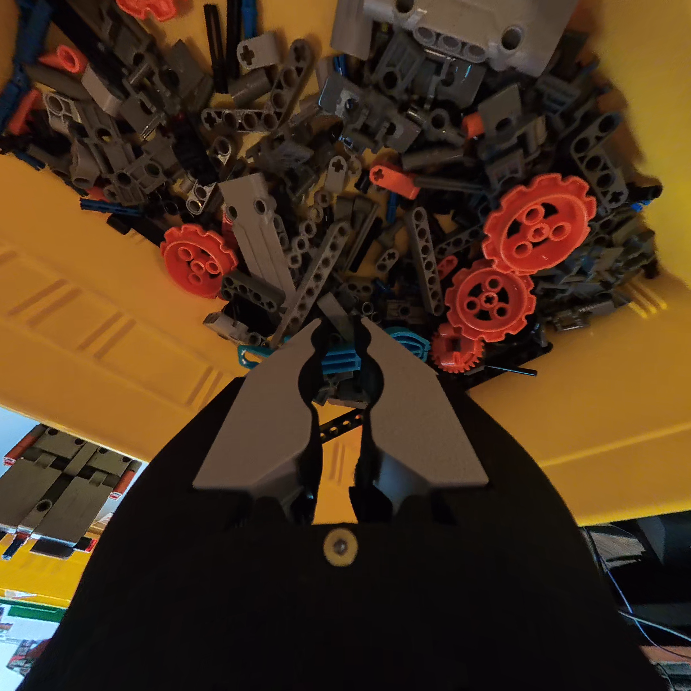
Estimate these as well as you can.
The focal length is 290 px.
### In this picture, how far from the camera is the yellow bin at column 112, row 336? I need it in cm. Tell me briefly.
Its depth is about 12.8 cm.

### what is distance of pixel column 633, row 527 to the camera
I need it in cm. Tell me briefly.
Its depth is about 153.0 cm.

### camera to pixel column 270, row 67 distance pls
I need it in cm. Tell me briefly.
I'd estimate 11.1 cm.

### Along the camera's optical axis, how much farther is pixel column 582, row 244 than pixel column 460, row 406? I need it in cm. Tell me briefly.
5.0 cm more distance.

